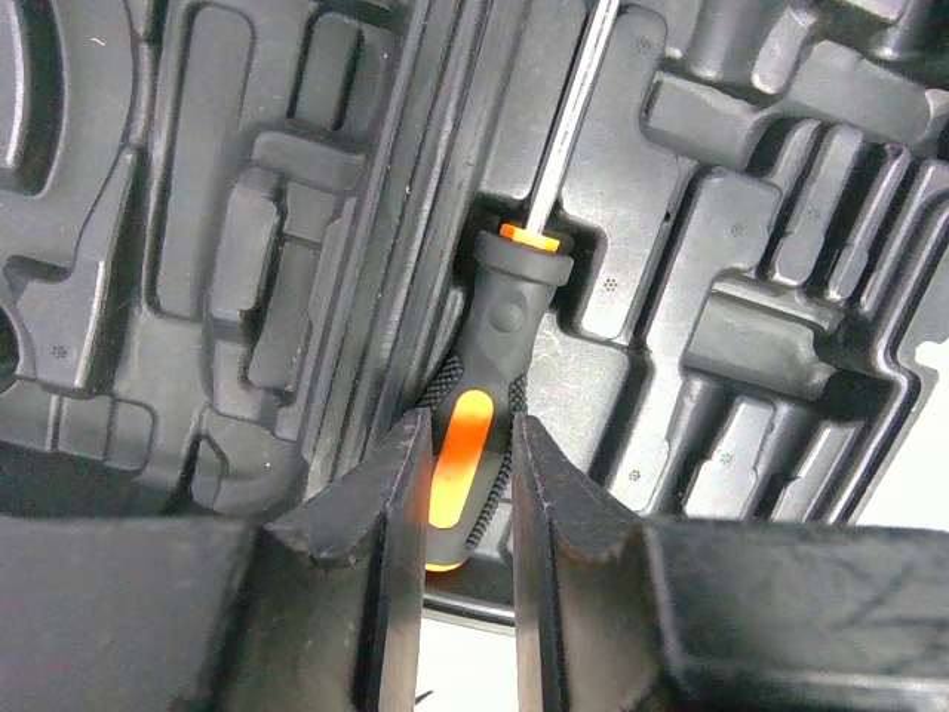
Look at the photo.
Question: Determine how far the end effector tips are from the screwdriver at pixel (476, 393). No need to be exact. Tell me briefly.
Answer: My estimate: 1 cm.

